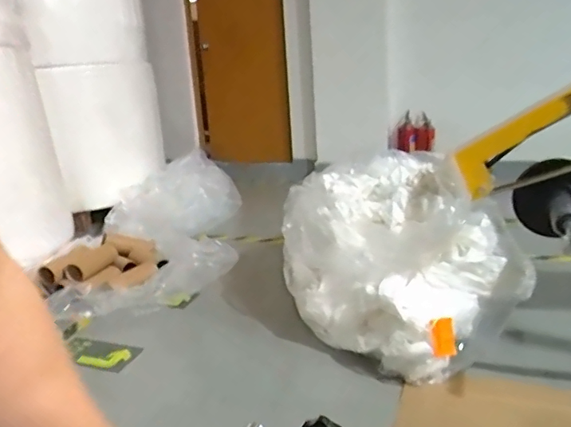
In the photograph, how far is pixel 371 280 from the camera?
4.799 ft

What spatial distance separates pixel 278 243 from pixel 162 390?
1.267 meters

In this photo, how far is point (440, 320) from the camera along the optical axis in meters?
1.352

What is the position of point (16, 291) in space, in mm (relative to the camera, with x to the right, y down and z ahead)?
(-177, 51, 335)

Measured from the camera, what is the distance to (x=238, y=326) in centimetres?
178.8

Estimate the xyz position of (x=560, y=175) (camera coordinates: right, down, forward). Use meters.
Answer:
(0.767, -0.106, 1.419)

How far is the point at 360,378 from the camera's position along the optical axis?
4.757ft

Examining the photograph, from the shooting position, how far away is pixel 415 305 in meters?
1.409

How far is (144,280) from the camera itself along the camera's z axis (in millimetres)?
2002

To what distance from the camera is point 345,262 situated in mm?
1563

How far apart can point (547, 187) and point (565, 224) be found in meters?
0.174

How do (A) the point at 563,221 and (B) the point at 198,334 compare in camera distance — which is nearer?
(A) the point at 563,221

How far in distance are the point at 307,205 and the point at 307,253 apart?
188 millimetres

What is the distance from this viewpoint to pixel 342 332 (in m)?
1.526

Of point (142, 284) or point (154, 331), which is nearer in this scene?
point (154, 331)

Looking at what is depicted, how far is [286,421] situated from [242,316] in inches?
21.22

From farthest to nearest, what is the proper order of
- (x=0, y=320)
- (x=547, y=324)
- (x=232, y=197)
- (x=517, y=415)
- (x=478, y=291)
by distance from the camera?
(x=232, y=197) → (x=547, y=324) → (x=478, y=291) → (x=517, y=415) → (x=0, y=320)

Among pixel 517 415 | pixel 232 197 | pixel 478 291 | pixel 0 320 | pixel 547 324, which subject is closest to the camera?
pixel 0 320

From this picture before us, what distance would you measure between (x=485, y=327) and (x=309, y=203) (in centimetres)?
69.3

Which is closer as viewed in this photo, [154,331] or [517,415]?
[517,415]

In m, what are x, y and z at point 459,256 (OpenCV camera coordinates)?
(0.510, 0.125, 1.486)

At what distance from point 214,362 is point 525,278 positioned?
0.987 meters

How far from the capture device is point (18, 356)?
34.5cm
